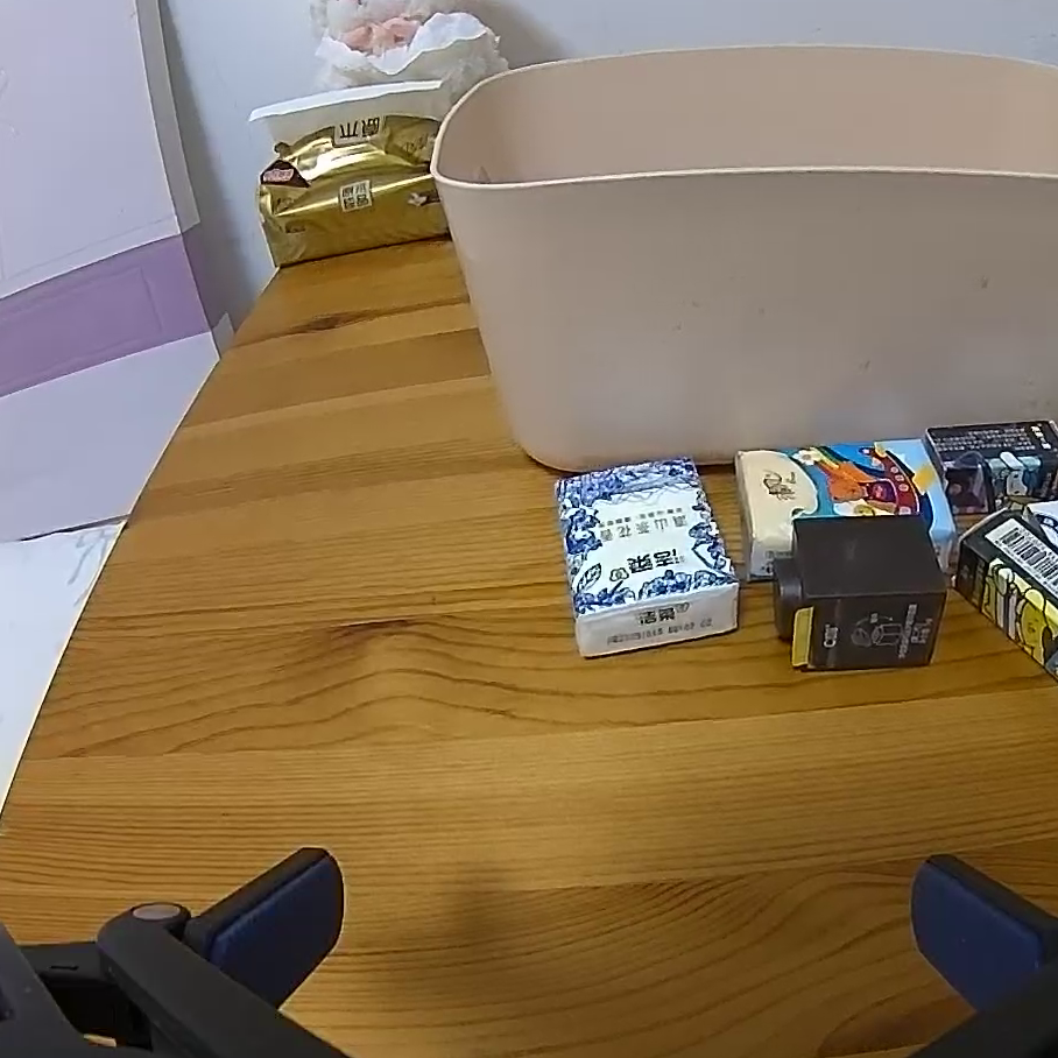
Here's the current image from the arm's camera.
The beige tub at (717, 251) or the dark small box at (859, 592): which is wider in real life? The beige tub.
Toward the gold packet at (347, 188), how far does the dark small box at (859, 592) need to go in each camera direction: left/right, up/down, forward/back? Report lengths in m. Left: 0.235m, up: 0.271m and forward: 0.237m.
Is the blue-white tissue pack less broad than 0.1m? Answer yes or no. Yes.
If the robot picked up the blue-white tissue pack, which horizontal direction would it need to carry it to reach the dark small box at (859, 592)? Right.
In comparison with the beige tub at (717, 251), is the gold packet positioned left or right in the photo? Left.
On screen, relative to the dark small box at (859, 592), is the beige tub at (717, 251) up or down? Up.
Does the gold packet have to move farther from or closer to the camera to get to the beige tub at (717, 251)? Closer.
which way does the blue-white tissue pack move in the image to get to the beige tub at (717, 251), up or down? Up.
